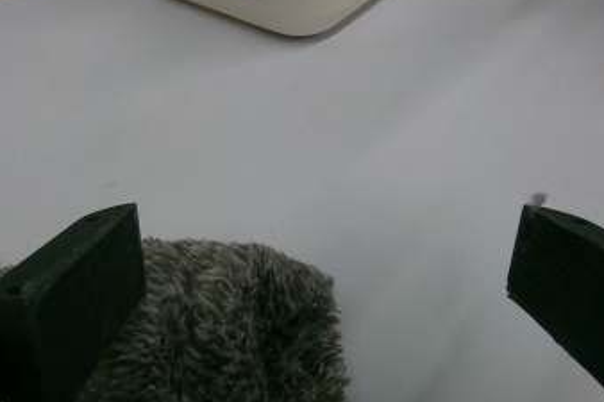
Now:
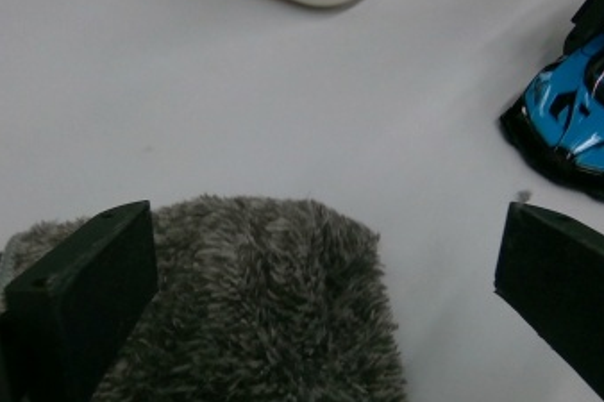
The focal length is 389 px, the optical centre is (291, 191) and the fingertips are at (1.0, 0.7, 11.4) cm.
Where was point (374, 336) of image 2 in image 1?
[321, 394]
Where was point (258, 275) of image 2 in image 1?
[179, 331]
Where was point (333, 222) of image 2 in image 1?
[278, 267]
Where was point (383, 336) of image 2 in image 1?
[331, 393]
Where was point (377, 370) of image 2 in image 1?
out of view
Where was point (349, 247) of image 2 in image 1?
[295, 294]
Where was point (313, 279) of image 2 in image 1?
[241, 335]
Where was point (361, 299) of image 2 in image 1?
[312, 350]
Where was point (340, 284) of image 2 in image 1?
[289, 334]
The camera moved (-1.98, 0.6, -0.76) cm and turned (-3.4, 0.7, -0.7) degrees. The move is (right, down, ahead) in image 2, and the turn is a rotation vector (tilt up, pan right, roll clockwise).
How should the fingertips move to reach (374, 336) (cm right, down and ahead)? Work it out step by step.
Same point in image 1: (321, 394)
Lens distortion: small
Corrected for the turn = (321, 394) rotated by (3.4, -0.7, 0.7) degrees = (313, 366)
Parallax in x = 313 - 374 = -61 px
Pixels from centre = 313 - 291 = 22 px
Depth = (focal length × move right - pixels from centre × move ahead) / parallax = (389 × (-1.98) - 22 × (-0.76)) / (-61) = (-770.22 - (-16.72)) / (-61) = -753.5 / (-61) = 12.4 cm
Right of the camera = (x - centre x) × depth / focal length = (374 - 291) × 12.4 / 389 = 2.6 cm
Down from the camera = (y - centre y) × depth / focal length = (336 - 191) × 12.4 / 389 = 4.6 cm
Offset = (right, down, depth) - fingertips = (2.6, 4.6, 12.4) - (1.0, 0.7, 11.4) = (1.6, 3.9, 1.0) cm
Would closing now pinch that exact spot? no
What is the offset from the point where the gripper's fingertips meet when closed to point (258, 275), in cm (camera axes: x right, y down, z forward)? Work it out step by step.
Same point in image 1: (179, 331)
Lens distortion: small
Corrected for the turn = (179, 331) rotated by (3.4, -0.7, 0.7) degrees = (174, 305)
Parallax in x = 174 - 258 = -84 px
Pixels from centre = 174 - 291 = -117 px
Depth = (focal length × move right - pixels from centre × move ahead) / parallax = (389 × (-1.98) - (-117) × (-0.76)) / (-84) = (-770.22 - 88.92) / (-84) = -859.14 / (-84) = 10.2 cm
Right of the camera = (x - centre x) × depth / focal length = (258 - 291) × 10.2 / 389 = -0.9 cm
Down from the camera = (y - centre y) × depth / focal length = (275 - 191) × 10.2 / 389 = 2.2 cm
Offset = (right, down, depth) - fingertips = (-0.9, 2.2, 10.2) - (1.0, 0.7, 11.4) = (-1.9, 1.5, -1.2) cm
Would closing now pinch that exact spot? maybe
